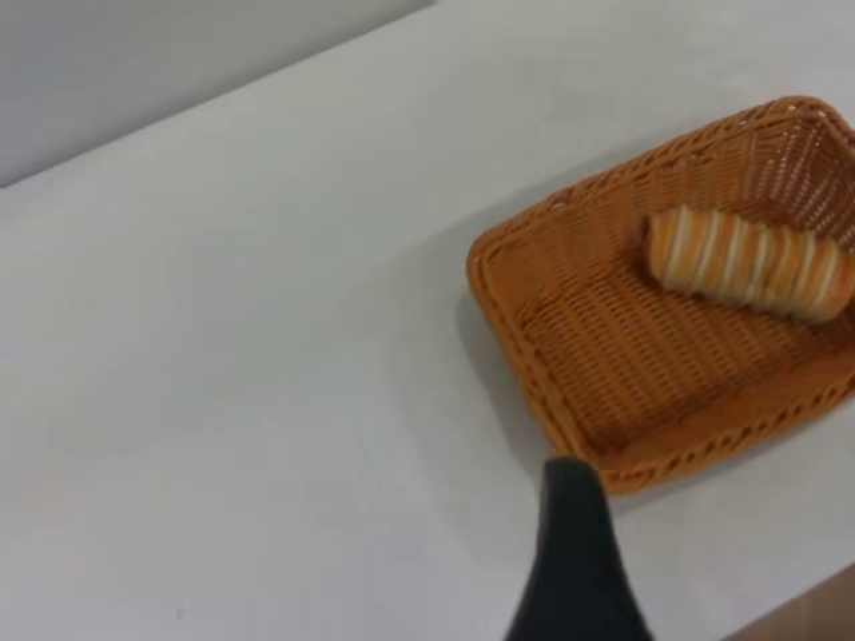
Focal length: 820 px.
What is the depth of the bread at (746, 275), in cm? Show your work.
Real span ~ 6.0 cm
Opposite edges: (740, 305), (759, 223)
Apparent span = sqrt((759 - 740)**2 + (305 - 223)**2) = 84 px
Depth = focal length * real span / apparent span = 820 * 6.0 / 84 = 58.6 cm
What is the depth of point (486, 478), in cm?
57.6
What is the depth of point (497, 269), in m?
0.566
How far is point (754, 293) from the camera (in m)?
0.583
